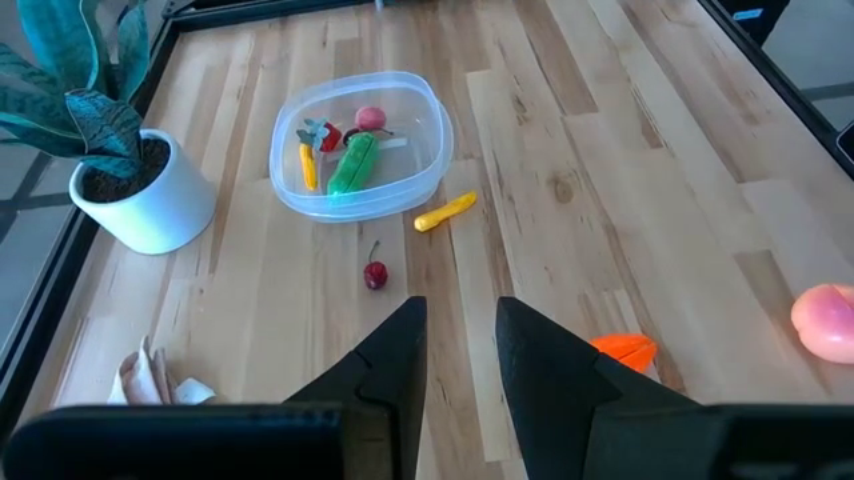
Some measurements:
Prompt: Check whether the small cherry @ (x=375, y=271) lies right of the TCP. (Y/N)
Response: N

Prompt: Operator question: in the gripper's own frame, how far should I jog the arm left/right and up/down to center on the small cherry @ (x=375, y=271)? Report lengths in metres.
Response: Move 0.057 metres left and 0.091 metres down.

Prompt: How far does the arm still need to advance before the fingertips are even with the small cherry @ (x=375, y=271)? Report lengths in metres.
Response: 0.240 metres from the fingertips.

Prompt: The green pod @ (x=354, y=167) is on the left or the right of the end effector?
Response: Confirmed: left.

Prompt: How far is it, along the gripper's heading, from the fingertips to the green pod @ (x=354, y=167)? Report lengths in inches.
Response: The green pod @ (x=354, y=167): 12.9 inches.

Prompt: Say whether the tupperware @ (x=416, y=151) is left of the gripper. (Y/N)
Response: Y

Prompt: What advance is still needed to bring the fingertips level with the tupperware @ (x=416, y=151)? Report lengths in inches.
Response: 14.6 inches or so.

